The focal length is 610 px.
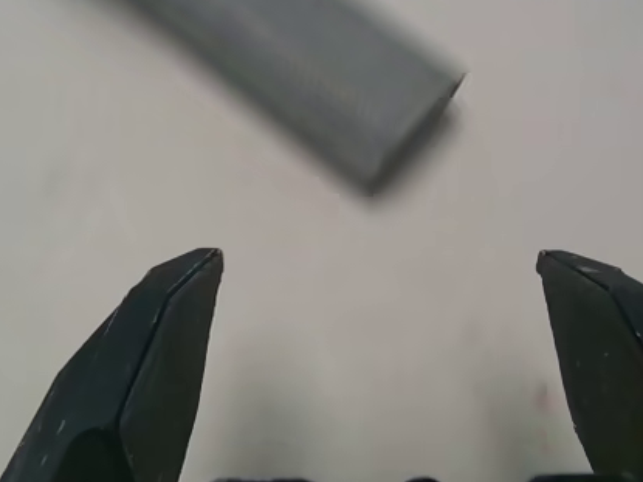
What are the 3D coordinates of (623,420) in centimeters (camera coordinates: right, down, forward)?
(4.5, 2.7, 9.3)

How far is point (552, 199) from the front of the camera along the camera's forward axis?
232 millimetres

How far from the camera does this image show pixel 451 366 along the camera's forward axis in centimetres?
19.4

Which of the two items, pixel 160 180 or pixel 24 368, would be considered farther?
pixel 160 180

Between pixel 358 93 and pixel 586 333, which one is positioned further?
pixel 358 93

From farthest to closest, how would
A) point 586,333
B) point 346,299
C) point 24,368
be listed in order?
point 346,299 → point 24,368 → point 586,333

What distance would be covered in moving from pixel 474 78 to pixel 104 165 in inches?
5.94

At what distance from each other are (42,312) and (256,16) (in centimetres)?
11.9

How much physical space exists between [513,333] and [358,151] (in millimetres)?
79

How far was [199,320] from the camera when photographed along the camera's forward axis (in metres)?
0.114

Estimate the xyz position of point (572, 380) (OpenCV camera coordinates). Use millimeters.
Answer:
(45, 25, 110)

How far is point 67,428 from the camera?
0.077 m

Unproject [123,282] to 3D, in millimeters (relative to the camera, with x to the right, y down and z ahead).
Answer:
(-60, 12, 184)

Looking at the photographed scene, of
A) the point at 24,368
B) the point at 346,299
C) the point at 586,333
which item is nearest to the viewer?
the point at 586,333

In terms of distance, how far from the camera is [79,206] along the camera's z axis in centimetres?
19.2

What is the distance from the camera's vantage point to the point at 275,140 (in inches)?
8.58

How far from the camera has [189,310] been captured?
108mm

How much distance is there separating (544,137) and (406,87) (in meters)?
0.073

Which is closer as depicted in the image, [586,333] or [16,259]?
[586,333]

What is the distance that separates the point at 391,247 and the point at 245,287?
0.052 m

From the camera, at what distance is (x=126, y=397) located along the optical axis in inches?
3.22

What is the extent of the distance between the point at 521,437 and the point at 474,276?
53 millimetres

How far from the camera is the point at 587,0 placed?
291mm
